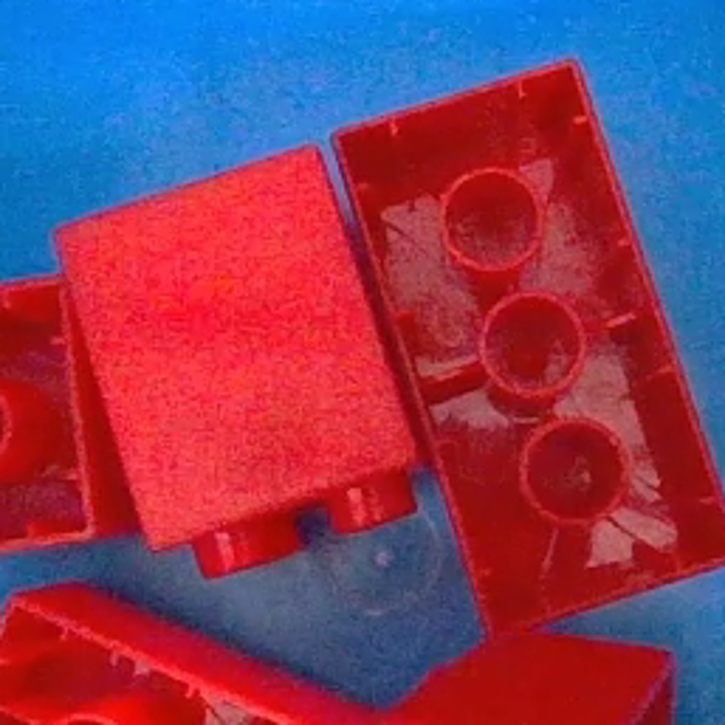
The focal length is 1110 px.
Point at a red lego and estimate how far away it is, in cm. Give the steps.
Pixel: (565, 438)
Endpoints: (452, 101), (617, 596)
Size in pixels = sqrt((617 - 452)**2 + (596 - 101)**2) = 522 px
Physical size ~ 6.4 cm
Distance from the camera = focal length * physical size / size in pixels = 1110 * 6.4 / 522 = 13.6 cm
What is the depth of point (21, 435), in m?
0.132
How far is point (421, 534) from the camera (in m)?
0.150
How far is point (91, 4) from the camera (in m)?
0.155
